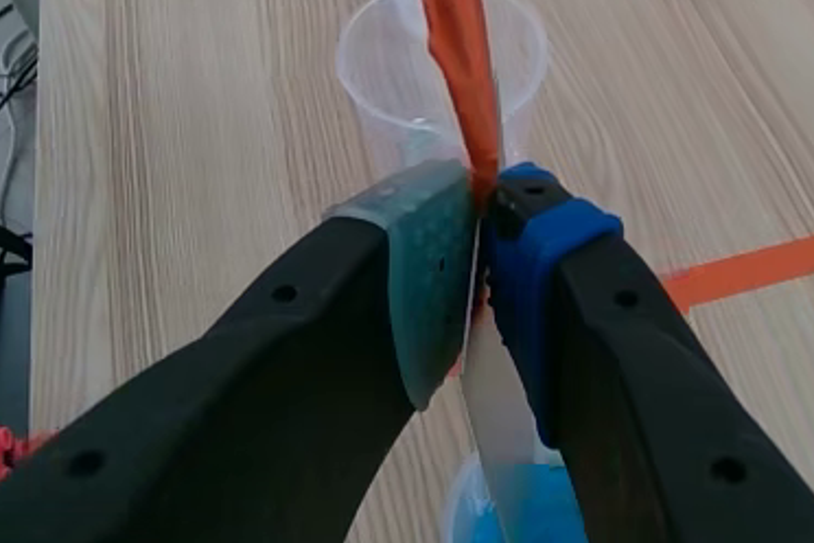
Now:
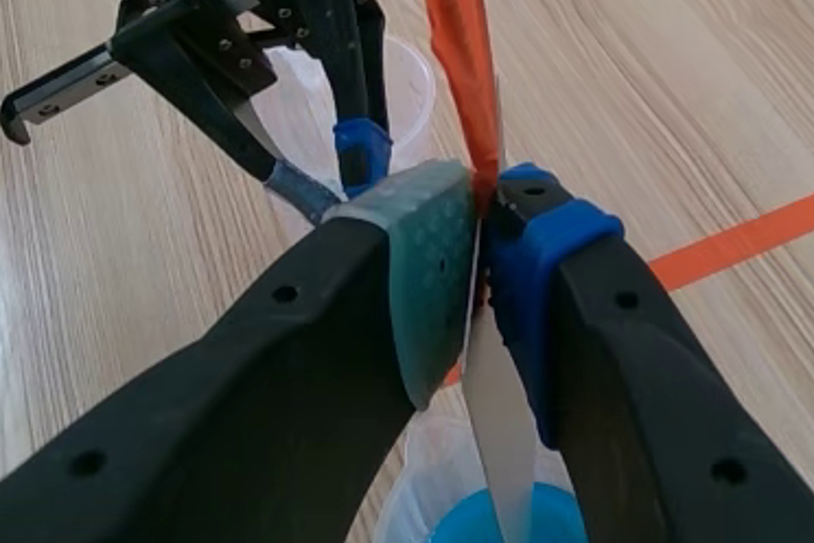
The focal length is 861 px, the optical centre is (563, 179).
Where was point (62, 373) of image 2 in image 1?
[147, 292]
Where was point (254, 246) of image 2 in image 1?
[343, 186]
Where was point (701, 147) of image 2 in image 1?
[799, 148]
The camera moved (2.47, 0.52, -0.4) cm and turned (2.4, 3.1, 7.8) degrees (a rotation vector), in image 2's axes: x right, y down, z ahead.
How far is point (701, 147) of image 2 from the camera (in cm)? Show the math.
Match in image 1: (799, 148)
Lens distortion: small
With the camera's turn undone = (799, 148) rotated by (-2.4, -3.1, -7.8) degrees = (746, 156)
Shift in x = 746 - 701 = 45 px
Pixels from centre = 746 - 563 = 183 px
Depth = (focal length × move right - pixels from centre × move ahead) / shift = (861 × 2.47 - 183 × (-0.4)) / 45 = (2126.67 - (-73.2)) / 45 = 2199.87 / 45 = 48.9 cm
